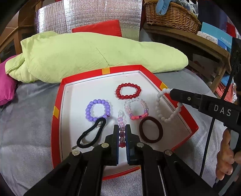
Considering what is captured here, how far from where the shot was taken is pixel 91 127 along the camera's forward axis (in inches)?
6.22

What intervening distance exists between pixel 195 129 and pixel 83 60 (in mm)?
338

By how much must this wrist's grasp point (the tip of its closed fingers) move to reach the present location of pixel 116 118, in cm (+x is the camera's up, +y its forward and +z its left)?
(0.5, 4.9, 0.7)

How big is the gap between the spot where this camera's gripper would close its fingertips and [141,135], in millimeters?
48

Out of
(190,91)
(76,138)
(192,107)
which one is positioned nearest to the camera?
(76,138)

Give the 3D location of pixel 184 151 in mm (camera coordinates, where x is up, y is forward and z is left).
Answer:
(-94, 130, -125)

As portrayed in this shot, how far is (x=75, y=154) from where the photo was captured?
0.208 ft

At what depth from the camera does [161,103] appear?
0.689 feet

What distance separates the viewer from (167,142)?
0.14m

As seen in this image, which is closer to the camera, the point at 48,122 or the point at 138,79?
the point at 48,122

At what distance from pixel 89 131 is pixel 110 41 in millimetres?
277

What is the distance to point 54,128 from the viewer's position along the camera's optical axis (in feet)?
0.45

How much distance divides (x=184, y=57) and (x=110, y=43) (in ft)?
1.13

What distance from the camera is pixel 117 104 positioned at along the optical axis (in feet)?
0.67

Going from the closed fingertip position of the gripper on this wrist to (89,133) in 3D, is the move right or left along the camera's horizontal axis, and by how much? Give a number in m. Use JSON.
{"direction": "left", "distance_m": 0.056}

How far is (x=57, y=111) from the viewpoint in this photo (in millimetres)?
169

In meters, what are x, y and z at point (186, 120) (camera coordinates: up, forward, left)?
(-0.038, 0.164, -0.146)

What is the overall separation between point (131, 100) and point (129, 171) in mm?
149

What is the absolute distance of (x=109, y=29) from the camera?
1.908 feet

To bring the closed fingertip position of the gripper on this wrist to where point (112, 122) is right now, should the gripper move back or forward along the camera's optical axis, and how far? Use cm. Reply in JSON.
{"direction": "forward", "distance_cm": 4.3}

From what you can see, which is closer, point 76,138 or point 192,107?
point 76,138

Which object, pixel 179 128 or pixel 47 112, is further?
pixel 47 112

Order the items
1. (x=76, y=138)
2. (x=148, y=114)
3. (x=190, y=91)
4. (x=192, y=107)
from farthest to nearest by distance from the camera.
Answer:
(x=190, y=91) > (x=192, y=107) > (x=148, y=114) > (x=76, y=138)

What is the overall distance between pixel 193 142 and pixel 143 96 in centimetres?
16.7

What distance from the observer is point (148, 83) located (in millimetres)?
266

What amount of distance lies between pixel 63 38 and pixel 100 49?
0.465ft

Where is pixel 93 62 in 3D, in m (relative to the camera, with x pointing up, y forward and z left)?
(0.127, 0.254, 0.082)
